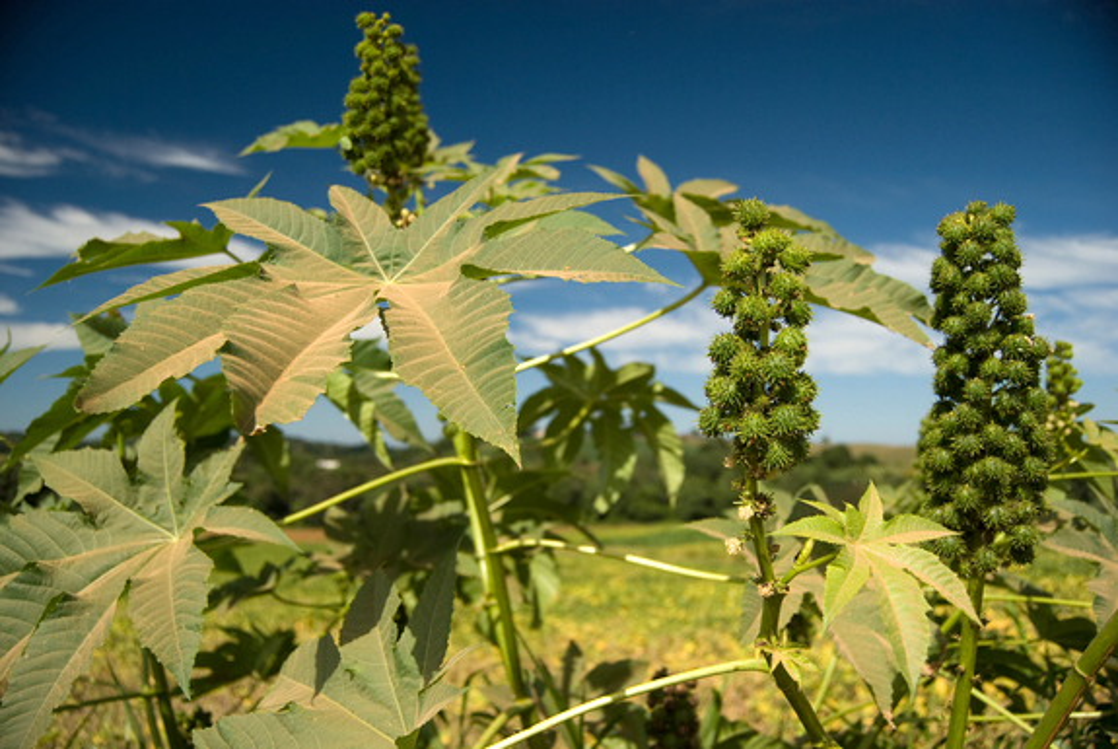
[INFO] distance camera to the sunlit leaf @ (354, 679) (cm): 54.1
